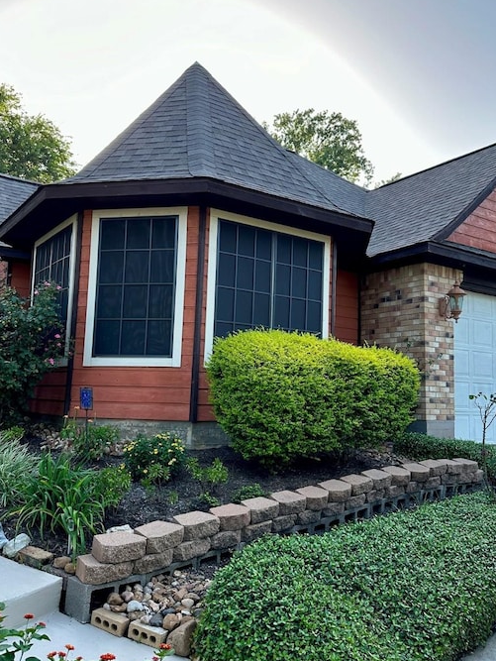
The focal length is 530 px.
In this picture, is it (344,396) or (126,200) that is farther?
(126,200)

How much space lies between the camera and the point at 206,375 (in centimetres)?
562

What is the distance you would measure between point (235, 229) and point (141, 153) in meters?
1.49

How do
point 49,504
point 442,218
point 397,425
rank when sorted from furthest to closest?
point 442,218
point 397,425
point 49,504

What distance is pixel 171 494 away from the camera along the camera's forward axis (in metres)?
3.91

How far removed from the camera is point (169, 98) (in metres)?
7.35

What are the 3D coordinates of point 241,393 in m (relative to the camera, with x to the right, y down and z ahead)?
(-0.06, 0.56, 4.69)

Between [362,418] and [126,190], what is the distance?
11.2ft

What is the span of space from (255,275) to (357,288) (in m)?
2.84

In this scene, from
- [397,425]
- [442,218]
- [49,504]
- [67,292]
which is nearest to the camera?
[49,504]

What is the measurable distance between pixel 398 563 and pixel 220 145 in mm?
5240

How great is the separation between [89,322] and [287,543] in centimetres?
380

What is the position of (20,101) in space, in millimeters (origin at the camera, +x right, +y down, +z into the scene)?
(-10771, -10837, 25312)

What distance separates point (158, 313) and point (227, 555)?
3.08 metres

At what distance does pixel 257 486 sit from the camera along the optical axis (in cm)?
417

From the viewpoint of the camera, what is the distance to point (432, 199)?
907cm

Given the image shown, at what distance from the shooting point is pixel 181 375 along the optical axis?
223 inches

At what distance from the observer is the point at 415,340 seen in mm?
7378

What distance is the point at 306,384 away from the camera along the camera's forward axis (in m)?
4.66

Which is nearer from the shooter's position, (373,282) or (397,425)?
(397,425)

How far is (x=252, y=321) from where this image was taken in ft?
20.1

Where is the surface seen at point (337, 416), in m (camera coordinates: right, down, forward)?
(0.83, 0.80, 4.88)

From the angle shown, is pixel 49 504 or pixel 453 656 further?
pixel 49 504
